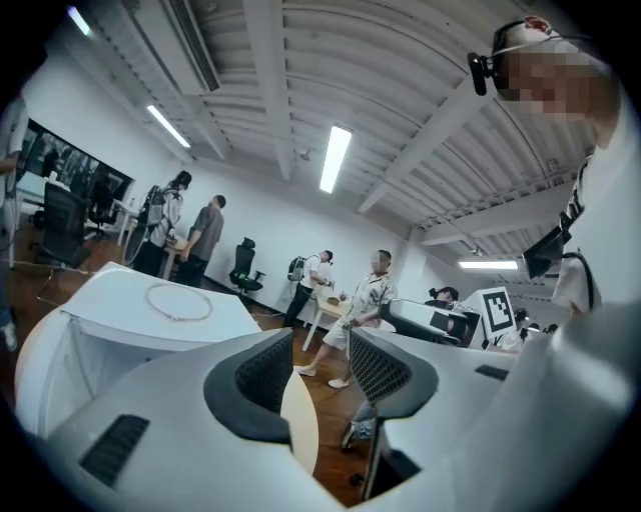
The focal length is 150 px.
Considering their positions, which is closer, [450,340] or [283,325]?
[450,340]

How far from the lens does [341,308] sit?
2.427 m

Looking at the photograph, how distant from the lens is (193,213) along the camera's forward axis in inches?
109.72

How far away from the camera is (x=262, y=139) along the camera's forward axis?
233.7 centimetres

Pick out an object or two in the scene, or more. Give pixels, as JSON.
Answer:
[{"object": "microwave", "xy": [151, 321]}]

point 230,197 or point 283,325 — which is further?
point 230,197

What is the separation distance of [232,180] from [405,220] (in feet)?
13.417

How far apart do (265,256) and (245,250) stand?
44.1 cm

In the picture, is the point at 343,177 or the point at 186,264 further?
the point at 343,177

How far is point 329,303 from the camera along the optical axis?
2515 millimetres

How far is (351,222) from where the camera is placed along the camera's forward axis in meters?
3.162

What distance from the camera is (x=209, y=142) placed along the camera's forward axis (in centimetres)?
226.3

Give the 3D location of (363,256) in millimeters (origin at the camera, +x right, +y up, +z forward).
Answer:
(873, -8, 3172)

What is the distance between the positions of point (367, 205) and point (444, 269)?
2.619 metres

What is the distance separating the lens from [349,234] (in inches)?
124.16

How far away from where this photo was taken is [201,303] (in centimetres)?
34.8

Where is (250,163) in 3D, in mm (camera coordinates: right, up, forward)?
(-1628, 2125, 2958)

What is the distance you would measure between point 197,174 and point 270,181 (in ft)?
6.545
